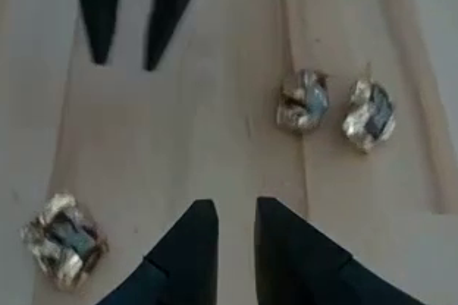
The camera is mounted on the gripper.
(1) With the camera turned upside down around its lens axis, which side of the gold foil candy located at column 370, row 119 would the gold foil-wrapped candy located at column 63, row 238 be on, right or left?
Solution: right
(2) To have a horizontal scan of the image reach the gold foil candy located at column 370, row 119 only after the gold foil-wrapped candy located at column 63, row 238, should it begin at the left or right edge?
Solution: left
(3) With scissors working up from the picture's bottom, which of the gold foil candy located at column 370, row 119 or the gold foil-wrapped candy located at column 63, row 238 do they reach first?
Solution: the gold foil-wrapped candy
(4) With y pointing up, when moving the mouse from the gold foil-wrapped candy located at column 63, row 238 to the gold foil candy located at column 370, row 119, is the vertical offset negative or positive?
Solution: positive
